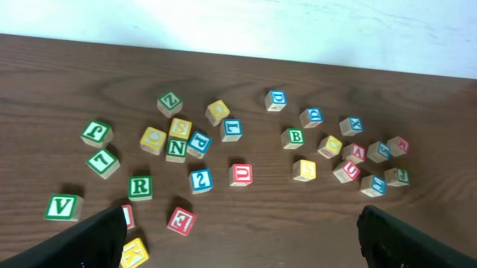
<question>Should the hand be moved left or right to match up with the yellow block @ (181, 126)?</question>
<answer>left</answer>
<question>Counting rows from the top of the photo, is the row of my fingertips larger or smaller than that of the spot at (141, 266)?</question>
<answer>smaller</answer>
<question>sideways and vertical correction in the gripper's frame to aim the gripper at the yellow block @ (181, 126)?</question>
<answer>left by 94mm / down by 87mm</answer>
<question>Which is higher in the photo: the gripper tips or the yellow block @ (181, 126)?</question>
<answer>the yellow block @ (181, 126)</answer>
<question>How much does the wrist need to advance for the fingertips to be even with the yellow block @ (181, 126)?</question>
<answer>~283mm</answer>
